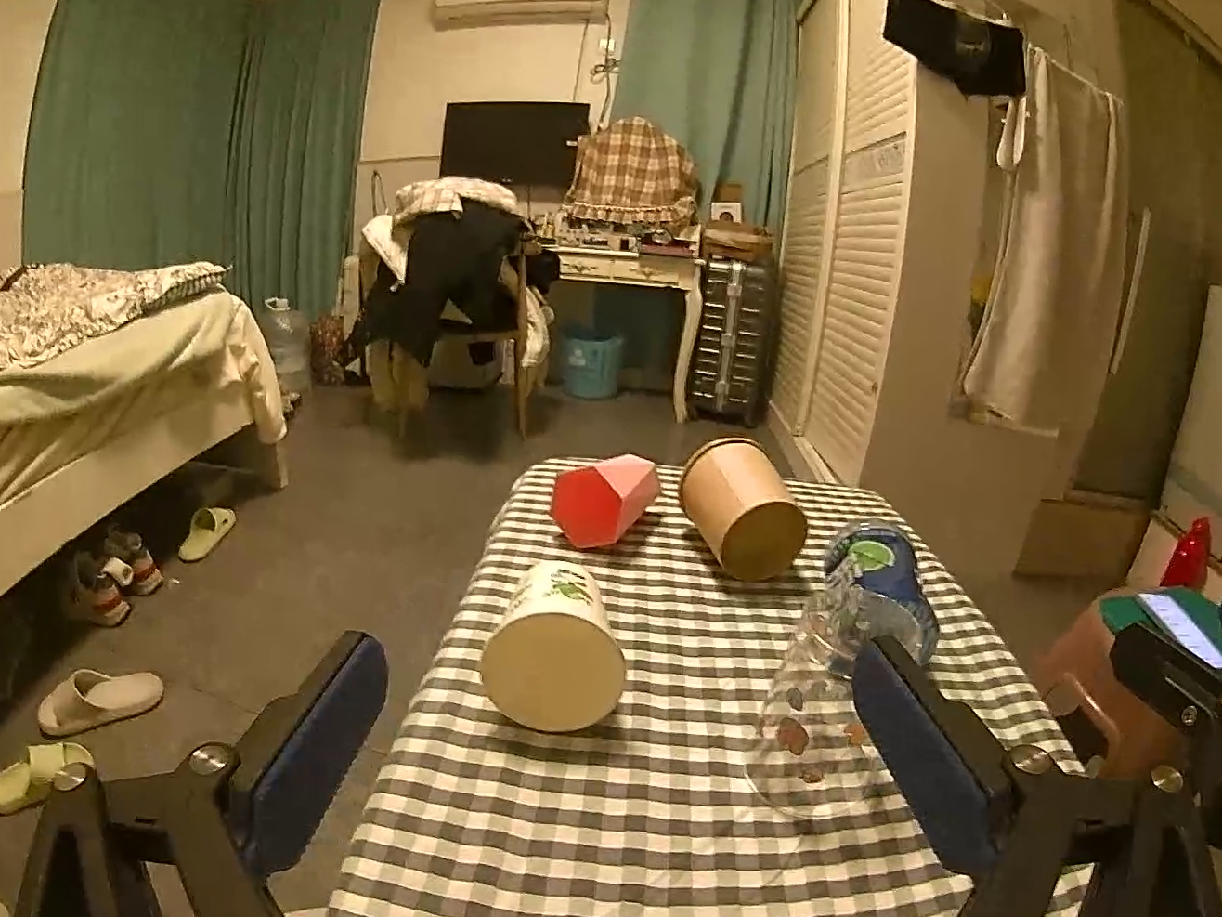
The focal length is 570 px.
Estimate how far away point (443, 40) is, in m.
2.300
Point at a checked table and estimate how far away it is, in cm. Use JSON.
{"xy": [641, 910], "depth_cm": 18.1}
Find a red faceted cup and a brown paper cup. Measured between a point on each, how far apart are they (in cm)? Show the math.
Red faceted cup: at (605, 498), depth: about 43.3 cm
Brown paper cup: at (743, 507), depth: about 40.2 cm
Gap across the image: about 9.9 cm
Depth gap = 43.3 - 40.2 = 3.1 cm
Distance = sqrt(gap across the image^2 + depth gap^2) = sqrt(9.9^2 + 3.1^2) = 10.4 cm
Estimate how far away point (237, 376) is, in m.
1.257
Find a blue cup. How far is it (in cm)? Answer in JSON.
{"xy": [884, 594], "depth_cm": 30.3}
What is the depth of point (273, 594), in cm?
110.5
